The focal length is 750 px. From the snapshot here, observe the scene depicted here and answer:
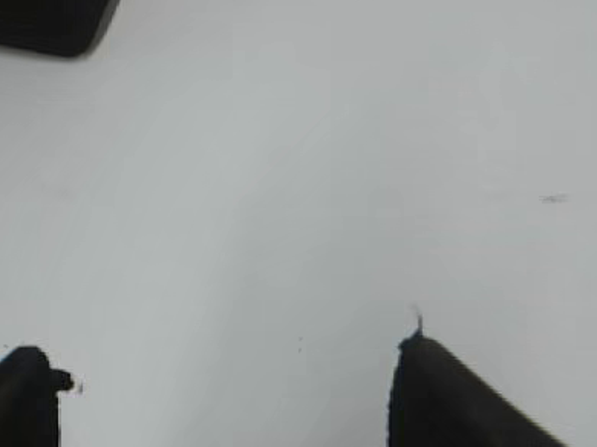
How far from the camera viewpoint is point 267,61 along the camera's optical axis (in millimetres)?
400

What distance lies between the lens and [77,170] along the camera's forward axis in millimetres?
360

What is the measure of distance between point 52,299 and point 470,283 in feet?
0.634

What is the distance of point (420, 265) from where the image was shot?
1.183ft

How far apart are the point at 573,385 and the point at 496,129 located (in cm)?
13.3

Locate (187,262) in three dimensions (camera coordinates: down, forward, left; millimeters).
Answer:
(18, 347, 52)

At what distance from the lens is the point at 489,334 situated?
350 millimetres

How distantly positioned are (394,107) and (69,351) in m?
0.204

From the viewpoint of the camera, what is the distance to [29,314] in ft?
1.071

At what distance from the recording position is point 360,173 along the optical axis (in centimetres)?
37.8

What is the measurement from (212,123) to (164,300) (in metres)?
0.098

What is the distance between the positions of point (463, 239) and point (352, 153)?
2.69 inches

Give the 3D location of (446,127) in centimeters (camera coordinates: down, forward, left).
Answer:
(-4.9, 39.5, -7.5)

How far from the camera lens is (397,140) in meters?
0.389

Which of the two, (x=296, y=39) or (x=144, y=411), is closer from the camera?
(x=144, y=411)

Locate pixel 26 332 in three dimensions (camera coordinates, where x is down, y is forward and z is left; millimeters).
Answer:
(48, 323, 120)

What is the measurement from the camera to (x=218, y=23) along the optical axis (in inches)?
16.04

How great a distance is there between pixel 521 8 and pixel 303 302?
215 millimetres

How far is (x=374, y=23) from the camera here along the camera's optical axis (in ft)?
1.375
